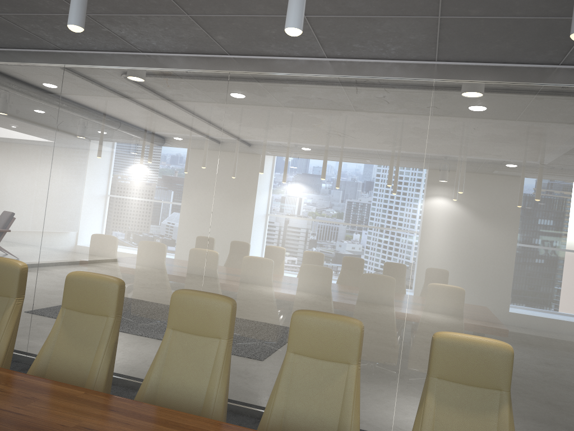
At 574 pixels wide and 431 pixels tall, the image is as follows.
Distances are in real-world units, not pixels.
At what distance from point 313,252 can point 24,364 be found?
3.47m

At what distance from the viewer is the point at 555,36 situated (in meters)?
3.66

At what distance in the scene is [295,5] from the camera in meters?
1.89

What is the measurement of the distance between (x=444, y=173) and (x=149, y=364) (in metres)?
3.47

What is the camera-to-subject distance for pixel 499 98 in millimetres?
4347

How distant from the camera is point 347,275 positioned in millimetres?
4624

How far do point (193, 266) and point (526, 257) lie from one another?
3.10 meters

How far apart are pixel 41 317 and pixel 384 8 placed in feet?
15.4

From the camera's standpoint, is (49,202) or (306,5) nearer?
(306,5)

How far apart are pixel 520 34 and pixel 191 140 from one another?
10.2 feet

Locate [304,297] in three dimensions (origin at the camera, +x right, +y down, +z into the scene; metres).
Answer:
(0.17, 0.77, 4.72)

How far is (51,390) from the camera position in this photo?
255cm

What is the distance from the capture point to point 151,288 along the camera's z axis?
5.15m

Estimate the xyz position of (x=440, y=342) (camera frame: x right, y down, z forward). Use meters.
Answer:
(0.85, 0.70, 2.77)

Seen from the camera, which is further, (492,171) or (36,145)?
(36,145)

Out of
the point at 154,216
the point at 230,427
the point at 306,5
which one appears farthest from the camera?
the point at 154,216

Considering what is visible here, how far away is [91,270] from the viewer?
5.35 meters

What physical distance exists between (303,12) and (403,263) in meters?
3.02

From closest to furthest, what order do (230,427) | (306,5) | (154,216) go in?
(230,427) → (306,5) → (154,216)

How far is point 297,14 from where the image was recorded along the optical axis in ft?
6.20

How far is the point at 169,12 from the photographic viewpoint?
409cm

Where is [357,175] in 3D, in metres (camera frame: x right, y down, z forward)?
(0.66, -0.37, 4.64)

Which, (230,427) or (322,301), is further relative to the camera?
(322,301)
